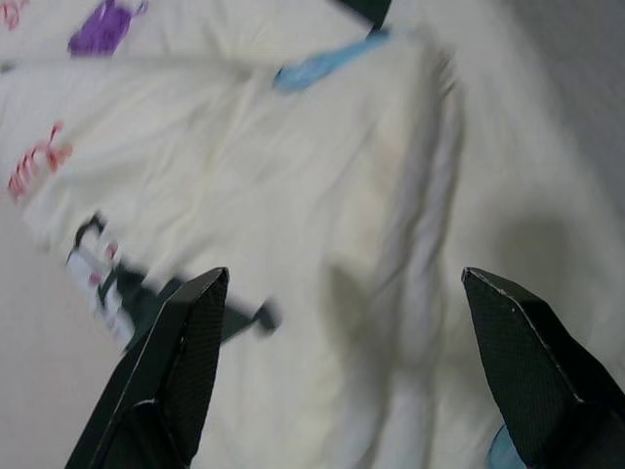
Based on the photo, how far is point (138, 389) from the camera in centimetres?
6.8

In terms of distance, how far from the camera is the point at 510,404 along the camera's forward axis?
0.287ft

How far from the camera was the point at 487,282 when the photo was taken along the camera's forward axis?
10.0 centimetres

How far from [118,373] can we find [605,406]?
3.33 inches

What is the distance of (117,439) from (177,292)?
0.120 ft

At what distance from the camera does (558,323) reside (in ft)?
0.26

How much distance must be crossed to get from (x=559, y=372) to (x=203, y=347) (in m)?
0.07

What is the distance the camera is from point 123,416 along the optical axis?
0.210ft

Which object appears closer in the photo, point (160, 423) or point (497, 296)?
point (160, 423)

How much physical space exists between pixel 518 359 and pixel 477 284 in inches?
1.00

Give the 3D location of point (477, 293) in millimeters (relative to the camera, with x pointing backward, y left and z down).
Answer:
(-106, -44, 17)

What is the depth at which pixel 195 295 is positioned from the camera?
0.09 metres

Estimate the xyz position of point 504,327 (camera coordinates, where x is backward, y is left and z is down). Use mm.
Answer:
(-90, -44, 23)

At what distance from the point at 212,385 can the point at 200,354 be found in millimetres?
13

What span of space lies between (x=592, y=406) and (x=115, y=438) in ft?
0.26

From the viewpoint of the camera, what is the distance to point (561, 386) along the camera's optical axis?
70mm

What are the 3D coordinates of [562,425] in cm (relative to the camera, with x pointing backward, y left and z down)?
(-7.1, -4.5, 3.5)

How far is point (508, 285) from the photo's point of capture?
96 millimetres

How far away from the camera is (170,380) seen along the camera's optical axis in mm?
70
